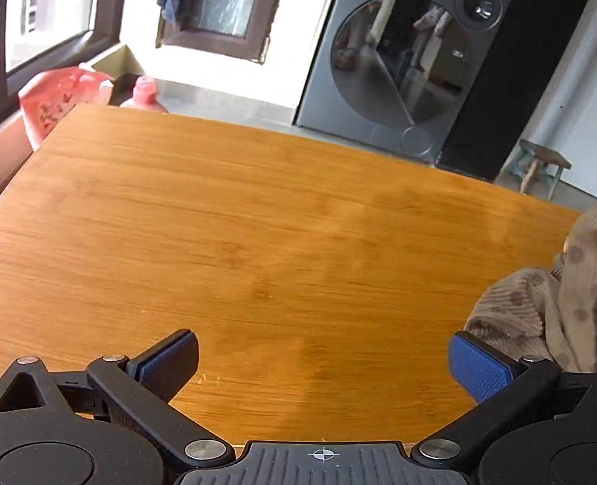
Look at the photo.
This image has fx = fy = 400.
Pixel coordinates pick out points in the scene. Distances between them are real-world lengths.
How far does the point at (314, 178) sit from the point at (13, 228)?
21.3 cm
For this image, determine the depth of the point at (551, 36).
115.0 cm
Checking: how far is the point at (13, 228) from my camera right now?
18.3 cm
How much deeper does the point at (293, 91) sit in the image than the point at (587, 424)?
138.0 cm
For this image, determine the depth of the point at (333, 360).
18.5 cm
